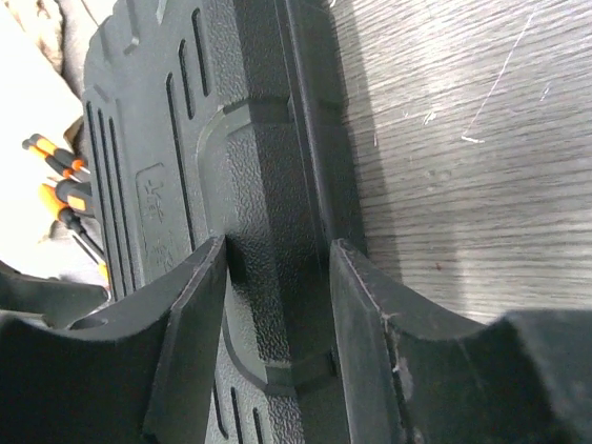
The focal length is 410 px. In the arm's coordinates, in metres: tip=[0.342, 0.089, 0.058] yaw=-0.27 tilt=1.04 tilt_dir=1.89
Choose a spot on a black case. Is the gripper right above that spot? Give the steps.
Black case: at (213, 99)
Spot straight below the gripper: (278, 245)
Error right in the picture ≈ -0.012 m
Error up in the picture ≈ 0.051 m
Picture right, in the arm's axes = (cos(yaw), sin(yaw)) = (cos(-0.27), sin(-0.27)) = (0.964, -0.267)
Picture up, in the arm's axes = (-sin(yaw), cos(yaw)) = (0.267, 0.964)
Move = error right × picture right + error up × picture up = -0.012 × (0.964, -0.267) + 0.051 × (0.267, 0.964) = (0.002, 0.052) m
New position = tip + move = (0.342, 0.089) + (0.002, 0.052) = (0.344, 0.141) m
Distance to move = √(0.002² + 0.052²) = 0.052 m
Lined up (within 0.02 m)? 0.052 ≥ 0.02, so no
